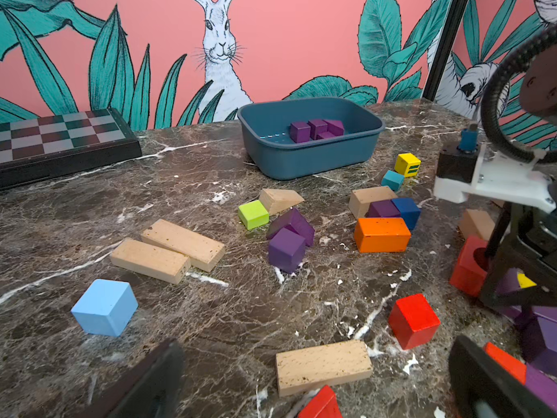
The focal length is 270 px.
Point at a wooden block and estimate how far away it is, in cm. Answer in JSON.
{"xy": [333, 364], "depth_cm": 21.4}
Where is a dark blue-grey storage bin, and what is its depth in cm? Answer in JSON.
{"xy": [284, 159], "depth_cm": 40.5}
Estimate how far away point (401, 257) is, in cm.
33.0
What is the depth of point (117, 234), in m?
0.31
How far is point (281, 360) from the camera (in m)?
0.21
